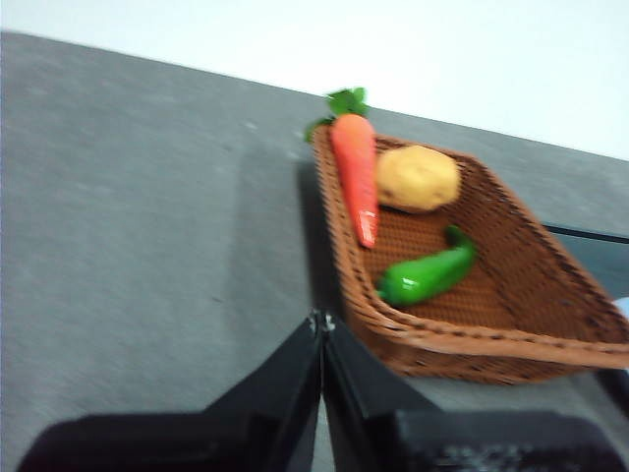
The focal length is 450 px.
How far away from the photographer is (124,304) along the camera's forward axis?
273 millimetres

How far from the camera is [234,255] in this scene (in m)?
0.34

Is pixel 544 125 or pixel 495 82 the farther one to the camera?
pixel 544 125

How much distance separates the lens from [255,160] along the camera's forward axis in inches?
18.88

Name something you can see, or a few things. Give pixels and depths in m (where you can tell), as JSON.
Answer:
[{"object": "brown wicker basket", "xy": [550, 329]}, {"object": "tan potato", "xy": [420, 177], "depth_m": 0.412}, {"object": "green pepper", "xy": [429, 276], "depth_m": 0.314}, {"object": "orange carrot", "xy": [356, 176], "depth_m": 0.391}]

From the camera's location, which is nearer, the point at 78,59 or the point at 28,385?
the point at 28,385

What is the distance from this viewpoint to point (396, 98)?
0.77 metres

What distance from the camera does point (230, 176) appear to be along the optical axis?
17.18 inches

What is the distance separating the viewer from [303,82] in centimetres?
72.8

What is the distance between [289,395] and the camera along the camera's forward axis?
84mm

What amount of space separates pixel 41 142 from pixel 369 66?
504 millimetres

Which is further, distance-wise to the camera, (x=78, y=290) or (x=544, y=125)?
(x=544, y=125)

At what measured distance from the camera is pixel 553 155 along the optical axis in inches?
32.20

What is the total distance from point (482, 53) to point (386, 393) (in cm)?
78.3

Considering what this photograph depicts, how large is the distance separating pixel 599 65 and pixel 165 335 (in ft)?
2.83

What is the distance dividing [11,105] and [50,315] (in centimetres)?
29.1

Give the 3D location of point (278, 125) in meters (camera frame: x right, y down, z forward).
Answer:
(-0.057, -0.146, 0.587)

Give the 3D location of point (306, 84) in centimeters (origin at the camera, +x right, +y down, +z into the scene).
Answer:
(-2.6, -24.9, 73.0)
